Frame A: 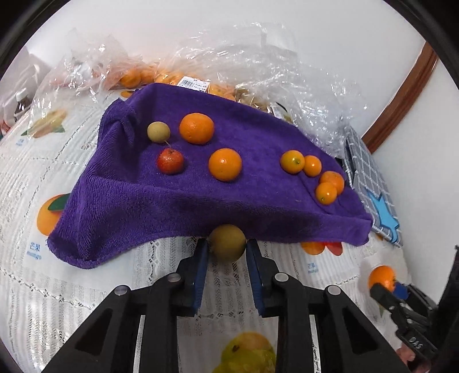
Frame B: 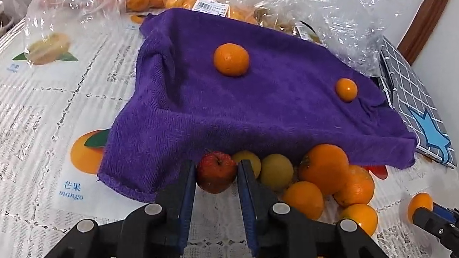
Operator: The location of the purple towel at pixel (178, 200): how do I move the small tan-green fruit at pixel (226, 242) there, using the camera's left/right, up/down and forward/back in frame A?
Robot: Left by 3.0 centimeters, up by 2.7 centimeters, back by 0.8 centimeters
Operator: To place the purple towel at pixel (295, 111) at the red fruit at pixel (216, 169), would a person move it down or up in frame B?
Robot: Down
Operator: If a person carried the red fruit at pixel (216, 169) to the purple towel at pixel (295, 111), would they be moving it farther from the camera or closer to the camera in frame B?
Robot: Farther
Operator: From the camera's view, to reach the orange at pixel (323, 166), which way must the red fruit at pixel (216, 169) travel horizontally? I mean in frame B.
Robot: Right
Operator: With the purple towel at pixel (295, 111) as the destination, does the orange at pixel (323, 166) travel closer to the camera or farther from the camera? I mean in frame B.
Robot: Farther
